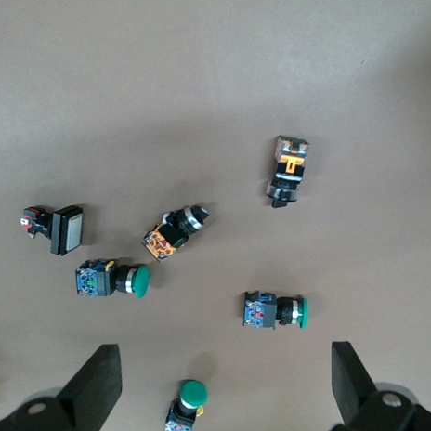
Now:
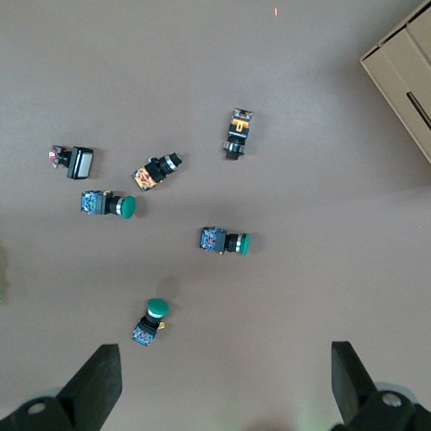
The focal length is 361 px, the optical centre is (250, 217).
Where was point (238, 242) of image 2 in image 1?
[294, 313]
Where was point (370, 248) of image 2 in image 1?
out of view
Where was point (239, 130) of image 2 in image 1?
[290, 171]
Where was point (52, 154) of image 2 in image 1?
[25, 222]
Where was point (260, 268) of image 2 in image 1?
[320, 334]
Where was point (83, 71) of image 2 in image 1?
[51, 98]
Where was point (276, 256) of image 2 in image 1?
[340, 318]
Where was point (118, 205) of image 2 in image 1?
[128, 282]
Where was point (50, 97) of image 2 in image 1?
[9, 139]
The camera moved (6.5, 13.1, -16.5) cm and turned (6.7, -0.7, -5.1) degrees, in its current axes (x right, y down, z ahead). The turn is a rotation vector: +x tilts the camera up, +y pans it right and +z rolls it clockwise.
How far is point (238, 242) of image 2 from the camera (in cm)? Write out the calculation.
In image 1: (294, 313)
Lens distortion: small
With the camera's turn undone = (294, 313) rotated by (-6.7, 0.7, 5.1) degrees = (289, 364)
Parallax in y = 364 - 242 = 122 px
Pixels from centre = 364 - 217 = 147 px
Depth = (focal length × move down - pixels from centre × move ahead) / parallax = (361 × 13.1 - 147 × (-16.5)) / 122 = (4729.1 - (-2425.5)) / 122 = 7154.6 / 122 = 58.6 cm
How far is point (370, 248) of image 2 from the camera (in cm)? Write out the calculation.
In image 1: out of view, so can't triangulate
Estimated depth ≈ 61.2 cm
